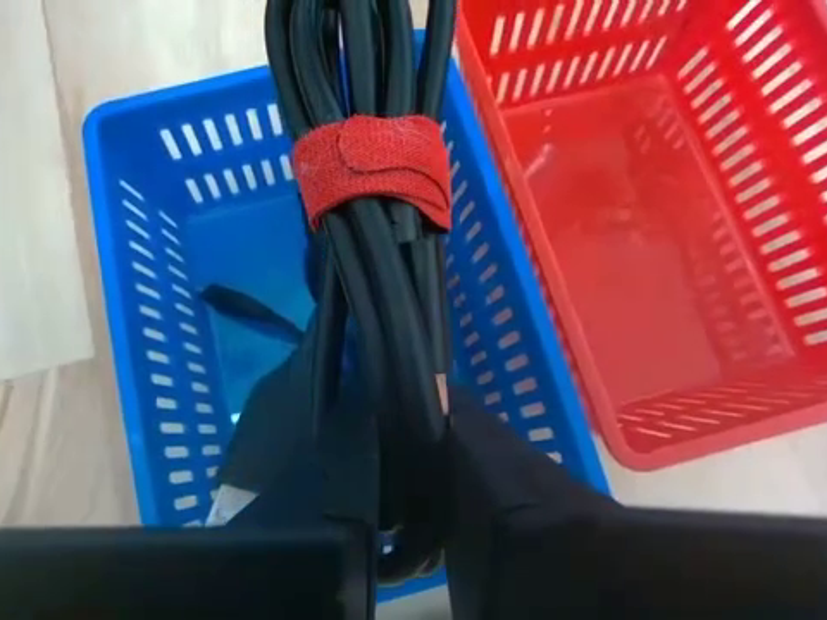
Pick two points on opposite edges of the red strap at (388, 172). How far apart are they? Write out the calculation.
Actual size ≈ 2.6 cm
Edges: (295, 172), (448, 172)
Size in the image = 448 − 295 = 153 px
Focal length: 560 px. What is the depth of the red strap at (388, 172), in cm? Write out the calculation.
Distance from the camera = focal length × actual size ÷ size in the image = 560 × 2.6 ÷ 153 = 9.5 cm
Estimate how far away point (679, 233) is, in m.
0.21
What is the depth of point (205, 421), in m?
0.18
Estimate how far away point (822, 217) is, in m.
0.18
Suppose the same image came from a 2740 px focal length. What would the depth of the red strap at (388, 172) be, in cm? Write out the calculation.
Distance from the camera = focal length × actual size ÷ size in the image = 2740 × 2.6 ÷ 153 = 46.6 cm
